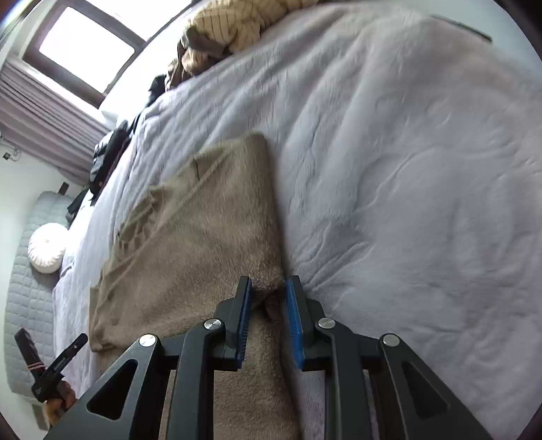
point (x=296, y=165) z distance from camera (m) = 0.159
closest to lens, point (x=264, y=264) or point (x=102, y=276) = point (x=264, y=264)
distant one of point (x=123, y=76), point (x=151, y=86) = point (x=123, y=76)
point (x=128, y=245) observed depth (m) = 0.292
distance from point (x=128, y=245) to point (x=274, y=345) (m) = 0.296
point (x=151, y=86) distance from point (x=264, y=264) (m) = 0.991
